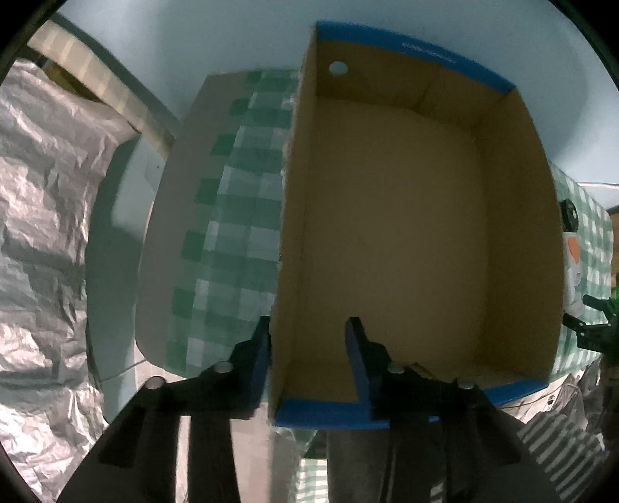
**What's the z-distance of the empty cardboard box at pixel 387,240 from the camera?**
223 millimeters.

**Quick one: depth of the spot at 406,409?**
Approximately 62 millimeters.

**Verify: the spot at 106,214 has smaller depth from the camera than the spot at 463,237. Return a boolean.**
false

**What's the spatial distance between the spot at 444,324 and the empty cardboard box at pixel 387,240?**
About 110 millimeters apart.

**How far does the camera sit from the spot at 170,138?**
324 millimeters from the camera.

